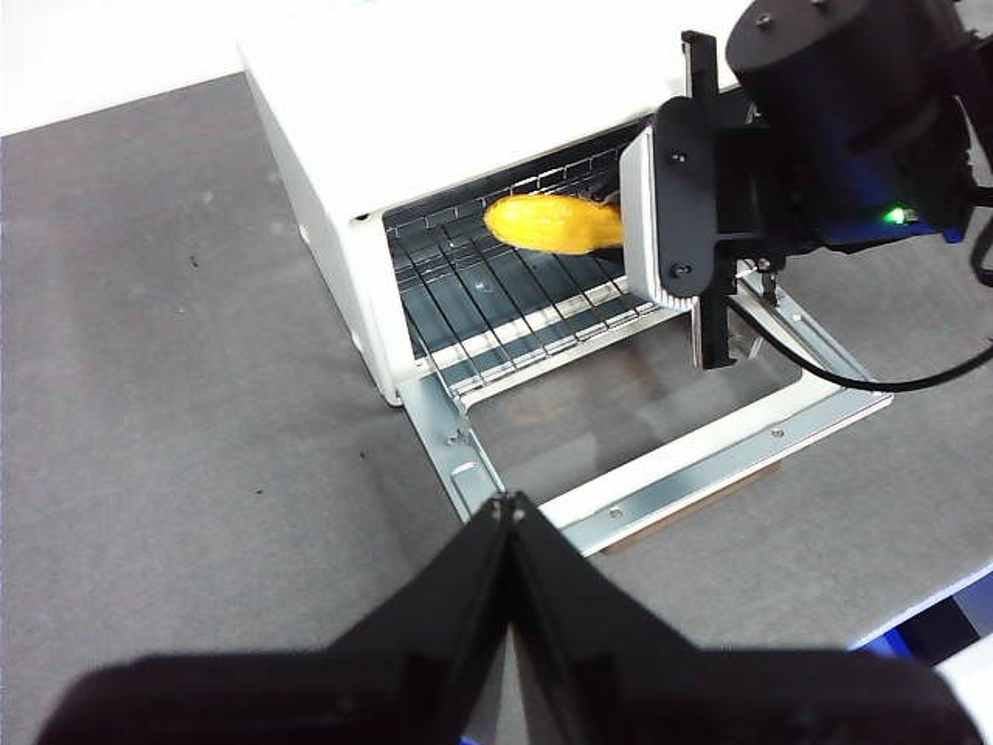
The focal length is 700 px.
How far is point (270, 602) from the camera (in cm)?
43.8
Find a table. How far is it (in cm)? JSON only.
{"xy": [172, 357], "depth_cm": 55.0}
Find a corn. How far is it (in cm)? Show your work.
Location: (551, 225)
Edges: (551, 252), (556, 196)
Span in the image = √((556 - 551)² + (252 - 196)²) = 56 px
Actual span ≈ 2.8 cm
Depth = focal length · actual span / span in the image = 700 · 2.8 / 56 = 35.0 cm
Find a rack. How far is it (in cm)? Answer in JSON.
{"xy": [512, 297], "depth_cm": 50.6}
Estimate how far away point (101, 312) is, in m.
0.58
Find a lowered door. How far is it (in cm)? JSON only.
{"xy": [683, 421], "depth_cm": 50.3}
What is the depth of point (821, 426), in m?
0.45
